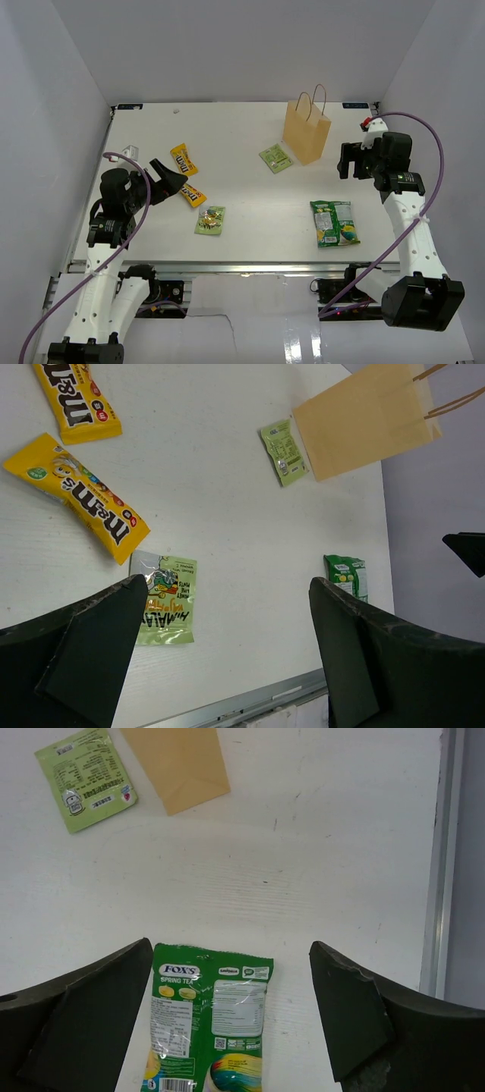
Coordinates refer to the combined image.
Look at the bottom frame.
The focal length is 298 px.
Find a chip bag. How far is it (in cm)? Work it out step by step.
Location: (208, 1024)
Opposite edges: (151, 1017), (263, 1027)
Apparent span = √((263 - 151)² + (1027 - 1017)²) = 112 px
True span ≈ 12.4 cm
Distance = focal length × true span / apparent span = 298 × 12.4 / 112 = 33.0 cm
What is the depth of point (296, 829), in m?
0.349
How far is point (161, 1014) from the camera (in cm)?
32.1
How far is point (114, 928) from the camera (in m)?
0.345
